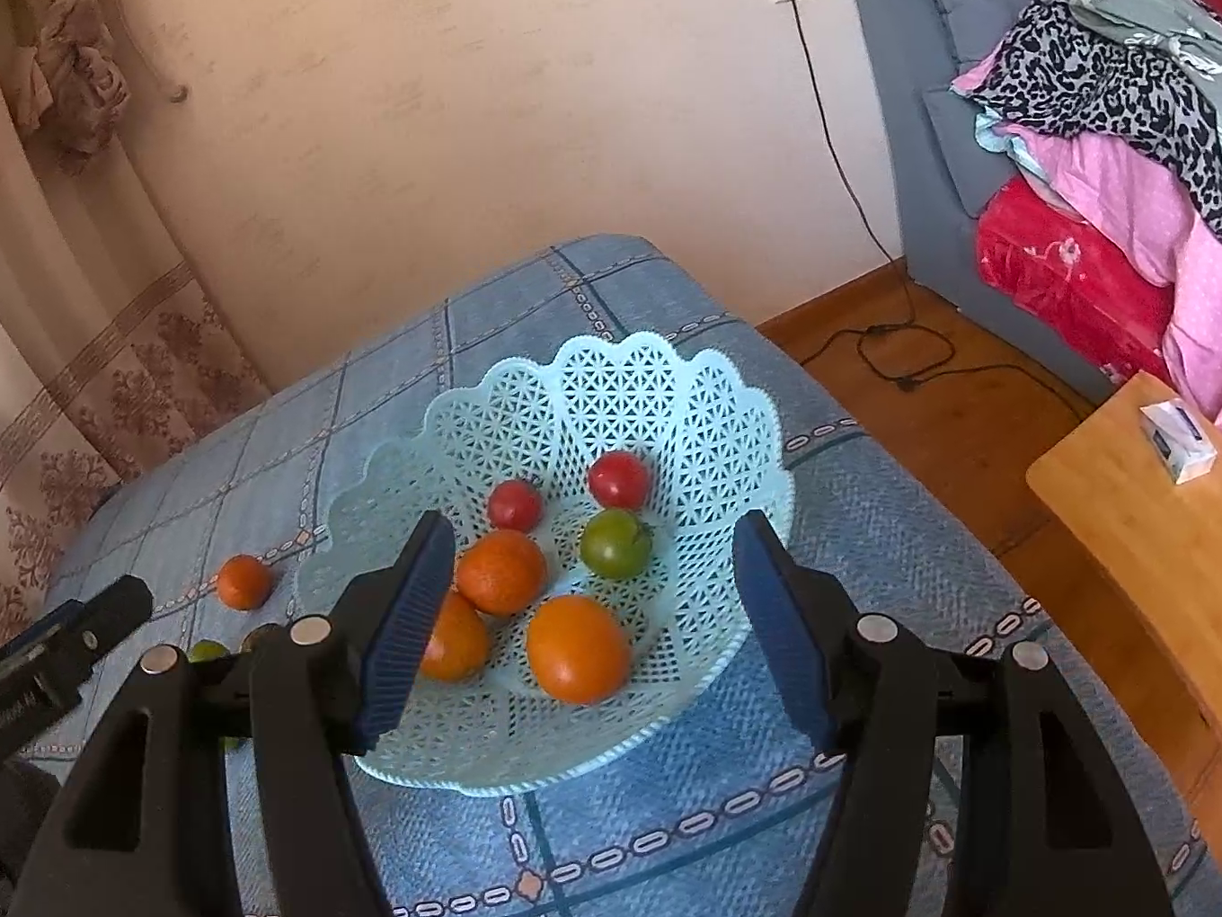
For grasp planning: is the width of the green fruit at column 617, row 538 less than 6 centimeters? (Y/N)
Y.
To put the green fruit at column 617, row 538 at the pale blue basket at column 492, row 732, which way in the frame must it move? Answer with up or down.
Down.
